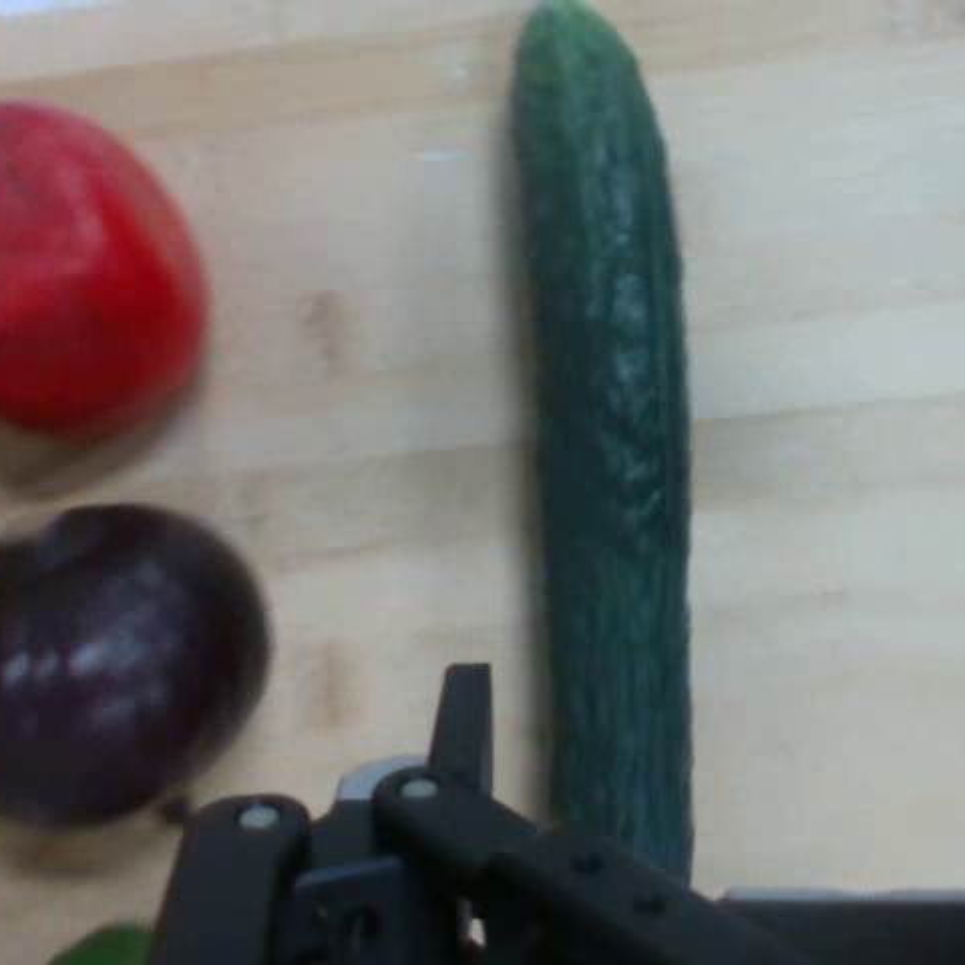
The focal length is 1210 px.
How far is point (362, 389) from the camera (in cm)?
32.9
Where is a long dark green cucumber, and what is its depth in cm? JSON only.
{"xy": [608, 401], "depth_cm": 28.8}
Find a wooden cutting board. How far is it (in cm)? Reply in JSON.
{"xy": [855, 505], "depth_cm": 31.8}
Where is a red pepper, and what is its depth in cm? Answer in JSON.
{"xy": [51, 262], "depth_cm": 27.2}
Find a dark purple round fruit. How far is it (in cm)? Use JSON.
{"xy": [93, 666], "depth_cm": 25.5}
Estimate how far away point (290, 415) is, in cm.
33.0
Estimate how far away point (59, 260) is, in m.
0.272
